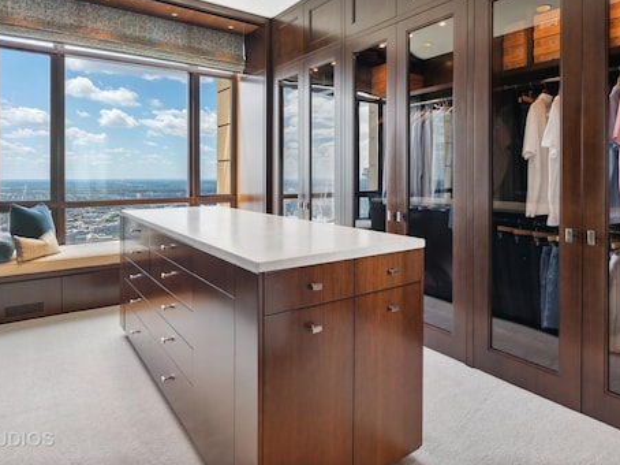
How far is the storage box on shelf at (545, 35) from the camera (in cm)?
246.9
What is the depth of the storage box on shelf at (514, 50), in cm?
263.7
